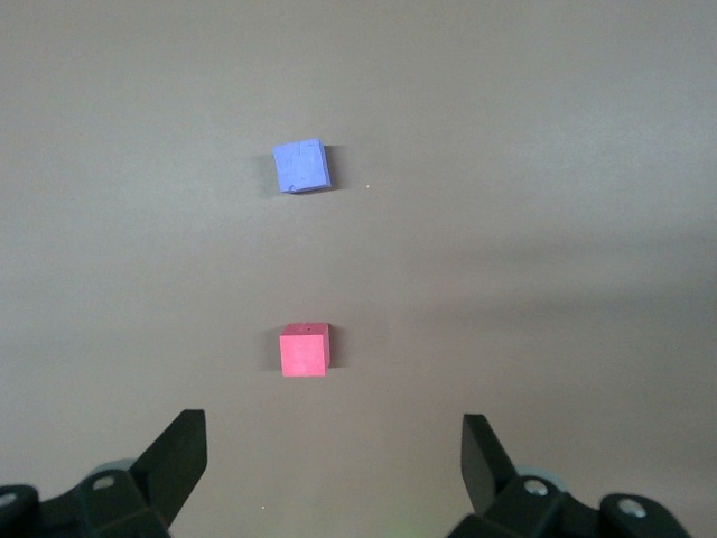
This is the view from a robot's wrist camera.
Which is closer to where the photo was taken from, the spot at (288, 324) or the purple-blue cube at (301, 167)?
purple-blue cube at (301, 167)

